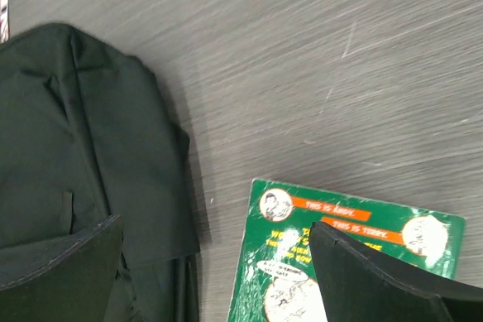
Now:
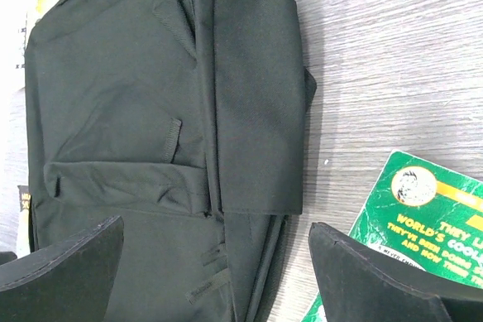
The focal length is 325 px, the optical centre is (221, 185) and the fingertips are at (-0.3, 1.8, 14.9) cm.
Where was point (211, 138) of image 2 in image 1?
[101, 202]
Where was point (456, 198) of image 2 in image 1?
[307, 206]
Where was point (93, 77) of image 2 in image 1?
out of view
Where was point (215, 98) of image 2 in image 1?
[97, 165]
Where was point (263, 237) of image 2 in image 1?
[171, 283]
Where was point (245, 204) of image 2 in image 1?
[147, 256]
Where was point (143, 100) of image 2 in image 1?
[30, 181]
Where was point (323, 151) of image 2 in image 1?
[207, 192]
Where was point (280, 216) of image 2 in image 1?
[183, 258]
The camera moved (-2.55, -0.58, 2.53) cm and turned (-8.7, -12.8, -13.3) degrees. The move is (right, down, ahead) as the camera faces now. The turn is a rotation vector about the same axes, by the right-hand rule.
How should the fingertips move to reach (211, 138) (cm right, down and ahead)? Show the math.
Same point in image 1: (101, 202)
Lens distortion: small
Without the rotation = (101, 202) rotated by (8.7, 12.8, 13.3) degrees = (182, 134)
Shift in x = 182 - 211 = -29 px
Pixels from centre = 182 - 221 = -39 px
Depth = (focal length · move right - pixels from centre · move ahead) / shift = (325 · (-2.55) - (-39) · 2.53) / (-29) = (-828.75 - (-98.67)) / (-29) = -730.08 / (-29) = 25.2 cm
Right of the camera = (x - centre x) · depth / focal length = (211 - 221) · 25.2 / 325 = -0.8 cm
Down from the camera = (y - centre y) · depth / focal length = (138 - 185) · 25.2 / 325 = -3.6 cm
Offset = (right, down, depth) - fingertips = (-0.8, -3.6, 25.2) - (-0.3, 1.8, 14.9) = (-0.5, -5.4, 10.3) cm
Between the fingers? no
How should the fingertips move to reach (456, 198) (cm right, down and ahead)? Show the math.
Same point in image 1: (307, 206)
Lens distortion: small
Without the rotation = (307, 206) rotated by (8.7, 12.8, 13.3) degrees = (388, 186)
Shift in x = 388 - 456 = -68 px
Pixels from centre = 388 - 221 = 167 px
Depth = (focal length · move right - pixels from centre · move ahead) / shift = (325 · (-2.55) - 167 · 2.53) / (-68) = (-828.75 - 422.51) / (-68) = -1251.26 / (-68) = 18.4 cm
Right of the camera ≈ 13.5 cm
Down from the camera ≈ 0.8 cm
Offset = (right, down, depth) - fingertips = (13.5, 0.8, 18.4) - (-0.3, 1.8, 14.9) = (13.8, -1.0, 3.5) cm
Between the fingers? no
